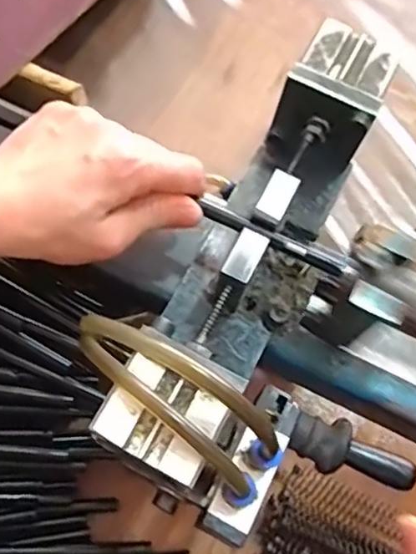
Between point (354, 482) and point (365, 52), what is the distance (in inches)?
11.10

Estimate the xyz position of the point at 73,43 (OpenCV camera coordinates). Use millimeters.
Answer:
(-123, -212, 530)

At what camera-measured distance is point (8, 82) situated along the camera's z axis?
42.3 cm

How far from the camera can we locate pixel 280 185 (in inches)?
12.82

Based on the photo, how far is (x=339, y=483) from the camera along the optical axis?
16.30 inches

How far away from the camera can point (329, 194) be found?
0.378 metres

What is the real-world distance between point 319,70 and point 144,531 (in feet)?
1.009

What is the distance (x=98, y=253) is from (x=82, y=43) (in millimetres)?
311

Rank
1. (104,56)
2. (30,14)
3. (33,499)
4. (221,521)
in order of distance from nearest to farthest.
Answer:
1. (221,521)
2. (33,499)
3. (30,14)
4. (104,56)

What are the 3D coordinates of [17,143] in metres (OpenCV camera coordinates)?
(-0.100, -0.070, 0.304)

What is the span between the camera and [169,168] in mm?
299

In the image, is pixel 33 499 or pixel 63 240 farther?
pixel 33 499

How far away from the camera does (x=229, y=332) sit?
1.111 ft

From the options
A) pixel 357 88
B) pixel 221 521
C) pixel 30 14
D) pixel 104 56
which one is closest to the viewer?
pixel 221 521

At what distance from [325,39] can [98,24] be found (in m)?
0.273

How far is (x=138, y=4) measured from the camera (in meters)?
0.555

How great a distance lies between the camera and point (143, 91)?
52.0 centimetres

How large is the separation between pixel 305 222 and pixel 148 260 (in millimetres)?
102

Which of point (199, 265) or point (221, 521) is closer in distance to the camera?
point (221, 521)

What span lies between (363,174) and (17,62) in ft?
0.954

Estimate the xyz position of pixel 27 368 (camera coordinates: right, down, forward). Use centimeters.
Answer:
(-11.2, 5.7, 35.8)

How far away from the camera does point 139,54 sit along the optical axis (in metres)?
0.538

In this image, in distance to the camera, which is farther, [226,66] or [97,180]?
[226,66]
